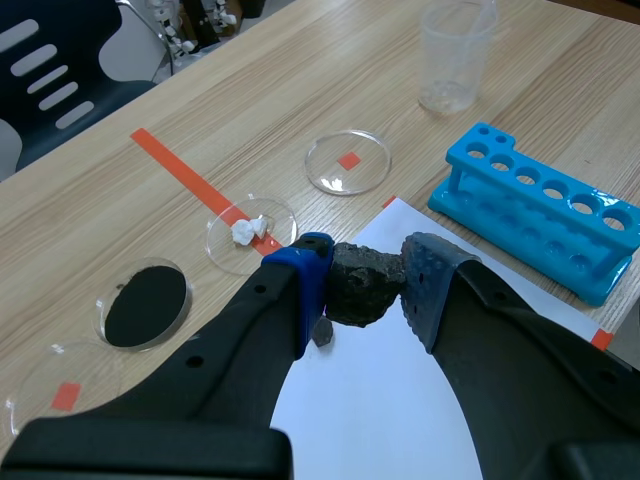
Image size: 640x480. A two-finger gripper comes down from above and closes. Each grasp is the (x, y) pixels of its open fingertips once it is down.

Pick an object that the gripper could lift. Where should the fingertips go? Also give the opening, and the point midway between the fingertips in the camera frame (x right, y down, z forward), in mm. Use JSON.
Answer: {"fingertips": [[216, 244], [285, 220]], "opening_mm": 69, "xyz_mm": [-68, -14, 374]}

